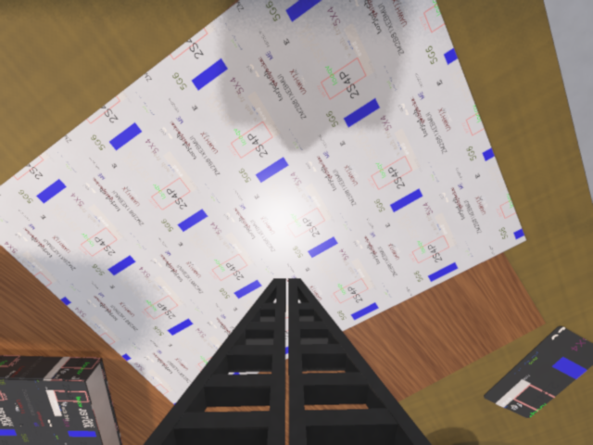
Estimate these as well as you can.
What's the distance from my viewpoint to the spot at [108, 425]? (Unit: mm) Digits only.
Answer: 247
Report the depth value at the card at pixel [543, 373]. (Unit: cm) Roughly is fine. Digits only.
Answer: 24
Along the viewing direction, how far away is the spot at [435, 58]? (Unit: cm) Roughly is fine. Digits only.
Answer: 16
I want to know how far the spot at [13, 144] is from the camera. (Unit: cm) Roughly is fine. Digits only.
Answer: 17
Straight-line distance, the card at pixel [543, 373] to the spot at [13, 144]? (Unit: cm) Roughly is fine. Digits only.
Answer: 41
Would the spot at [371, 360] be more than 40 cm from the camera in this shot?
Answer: No
